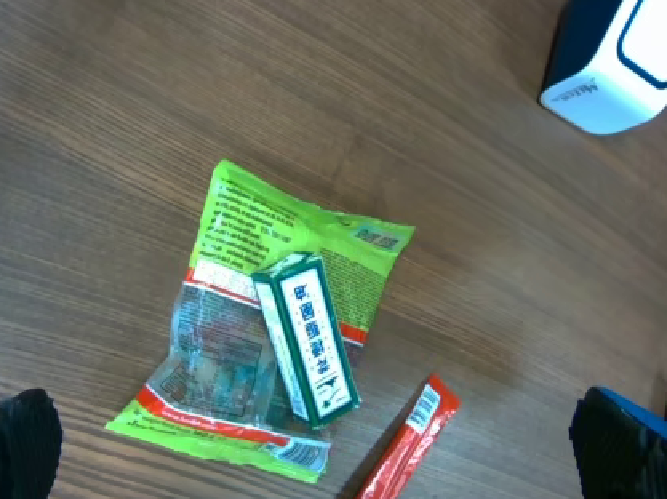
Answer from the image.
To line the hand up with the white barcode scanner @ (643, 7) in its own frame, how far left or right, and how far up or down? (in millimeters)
Move 235 millimeters right and 56 millimeters up.
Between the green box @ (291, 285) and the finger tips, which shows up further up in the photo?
In the photo, the green box @ (291, 285) appears further up.
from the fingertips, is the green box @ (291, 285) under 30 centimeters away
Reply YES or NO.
YES
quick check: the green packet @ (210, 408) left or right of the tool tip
Left, judging by the image.
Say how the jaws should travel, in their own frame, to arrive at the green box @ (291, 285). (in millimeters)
Move the gripper 15 millimeters left, 78 millimeters down and 172 millimeters forward.
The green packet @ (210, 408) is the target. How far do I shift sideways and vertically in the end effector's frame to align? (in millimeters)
Move 59 millimeters left and 137 millimeters down.
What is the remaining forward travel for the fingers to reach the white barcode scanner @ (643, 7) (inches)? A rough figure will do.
13 inches.
